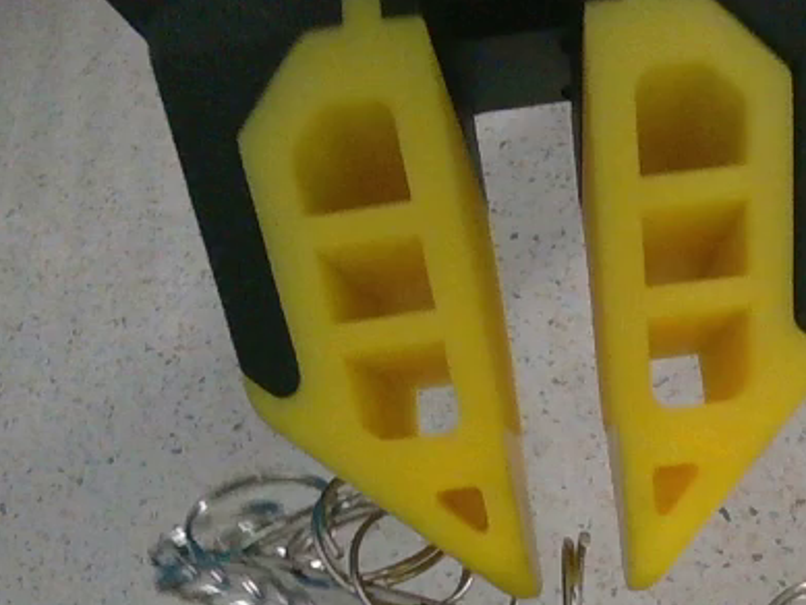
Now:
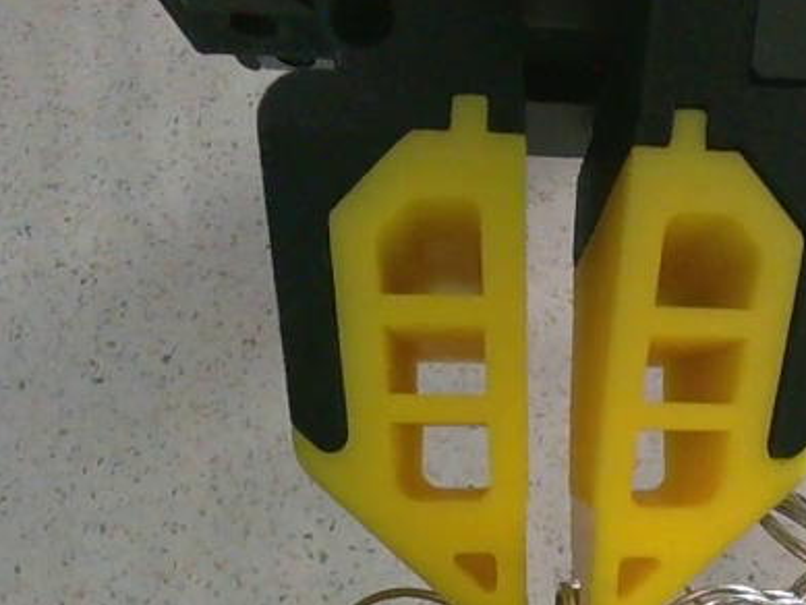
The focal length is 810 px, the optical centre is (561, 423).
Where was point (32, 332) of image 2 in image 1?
[122, 411]
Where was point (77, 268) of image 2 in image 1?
[163, 351]
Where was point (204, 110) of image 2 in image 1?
hidden
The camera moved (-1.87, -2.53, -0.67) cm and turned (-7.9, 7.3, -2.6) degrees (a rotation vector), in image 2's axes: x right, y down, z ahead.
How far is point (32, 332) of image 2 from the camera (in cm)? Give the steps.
Same point in image 1: (122, 411)
Lens distortion: small
With the camera's turn undone = (122, 411) rotated by (7.9, -7.3, 2.6) degrees = (-26, 268)
Parallax in y = 268 - 332 = -64 px
Pixels from centre = 268 - 423 = -155 px
Depth = (focal length · move down - pixels from centre · move ahead) / parallax = (810 · (-2.53) - (-155) · (-0.67)) / (-64) = (-2049.3 - 103.85) / (-64) = -2153.15 / (-64) = 33.6 cm
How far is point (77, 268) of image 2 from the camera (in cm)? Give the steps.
Same point in image 1: (163, 351)
Lens distortion: small
With the camera's turn undone = (163, 351) rotated by (7.9, -7.3, 2.6) degrees = (20, 204)
Parallax in y = 204 - 268 = -64 px
Pixels from centre = 204 - 423 = -219 px
Depth = (focal length · move down - pixels from centre · move ahead) / parallax = (810 · (-2.53) - (-219) · (-0.67)) / (-64) = (-2049.3 - 146.73) / (-64) = -2196.03 / (-64) = 34.3 cm
